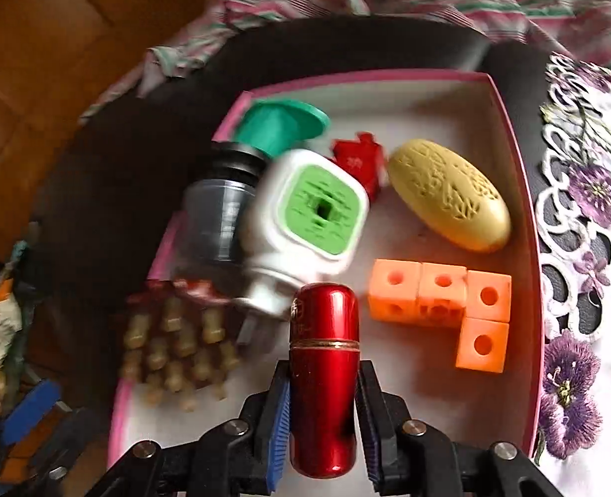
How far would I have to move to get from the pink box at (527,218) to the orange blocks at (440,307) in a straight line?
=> 5.8 cm
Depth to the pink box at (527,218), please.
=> 10.8 cm
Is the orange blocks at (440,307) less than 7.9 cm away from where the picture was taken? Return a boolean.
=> false
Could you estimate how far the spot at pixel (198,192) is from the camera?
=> 15.6 cm
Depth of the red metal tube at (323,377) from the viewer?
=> 9.6 cm
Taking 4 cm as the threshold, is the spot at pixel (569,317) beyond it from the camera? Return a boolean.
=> true
